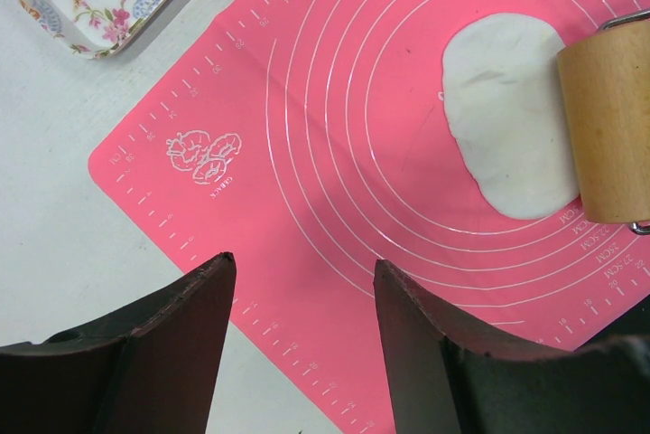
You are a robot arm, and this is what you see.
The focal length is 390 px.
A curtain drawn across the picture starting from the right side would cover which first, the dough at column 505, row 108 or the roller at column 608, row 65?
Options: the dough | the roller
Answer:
the roller
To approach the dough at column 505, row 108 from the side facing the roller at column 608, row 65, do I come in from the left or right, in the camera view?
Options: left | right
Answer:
right
